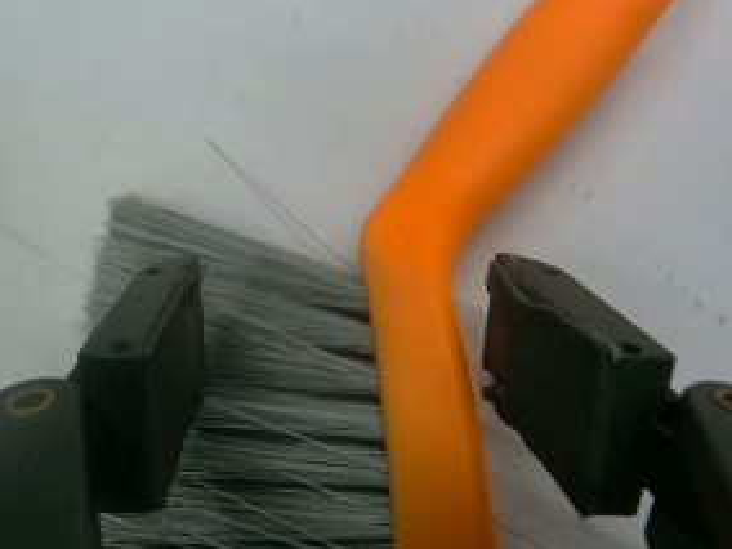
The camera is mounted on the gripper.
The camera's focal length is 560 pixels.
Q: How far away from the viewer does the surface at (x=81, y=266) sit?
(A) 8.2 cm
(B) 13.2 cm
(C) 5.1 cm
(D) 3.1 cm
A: B
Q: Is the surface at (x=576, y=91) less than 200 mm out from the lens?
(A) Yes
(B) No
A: A
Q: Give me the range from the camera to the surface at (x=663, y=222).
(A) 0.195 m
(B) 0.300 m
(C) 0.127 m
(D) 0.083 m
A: C
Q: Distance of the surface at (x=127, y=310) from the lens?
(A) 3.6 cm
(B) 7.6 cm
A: B
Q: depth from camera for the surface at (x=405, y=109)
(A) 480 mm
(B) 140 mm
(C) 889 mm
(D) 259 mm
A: B
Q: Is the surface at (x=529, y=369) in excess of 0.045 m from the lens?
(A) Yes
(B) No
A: A
